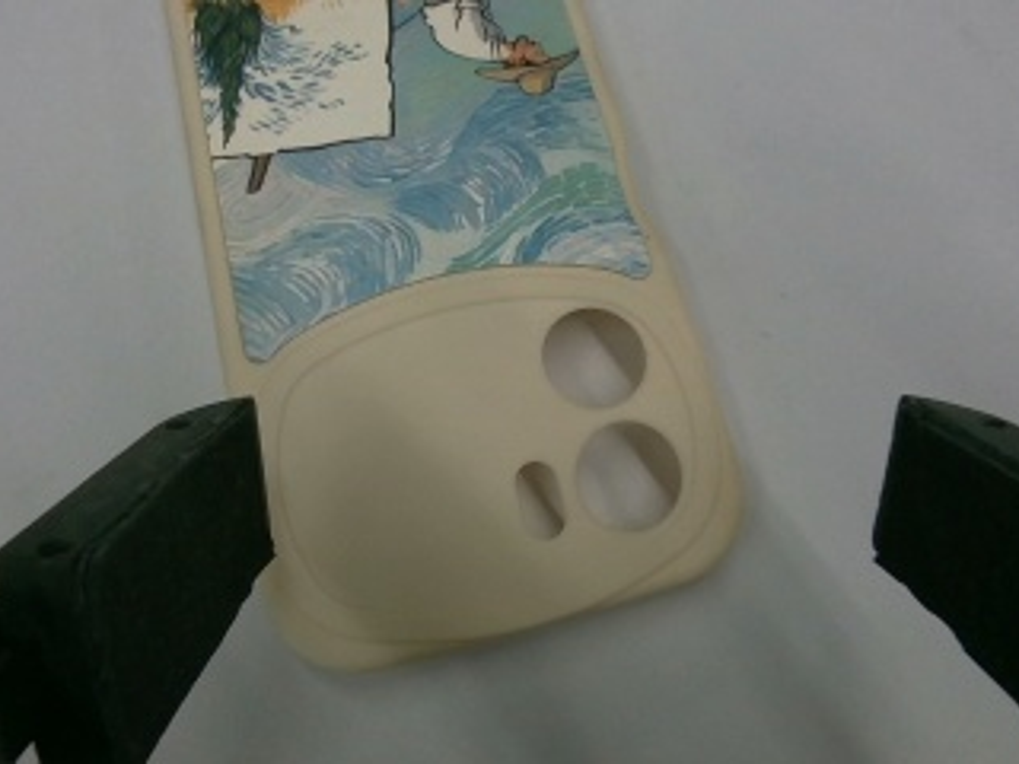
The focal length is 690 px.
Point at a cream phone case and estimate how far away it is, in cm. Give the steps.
Pixel: (476, 447)
Endpoints: (222, 345), (664, 250)
Size in the image = √((664 − 222)² + (345 − 250)²) = 452 px
True size ≈ 8.5 cm
Depth = focal length × true size ÷ size in the image = 690 × 8.5 ÷ 452 = 13.0 cm
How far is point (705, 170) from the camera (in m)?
0.146
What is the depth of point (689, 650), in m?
0.122
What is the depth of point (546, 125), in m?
0.139
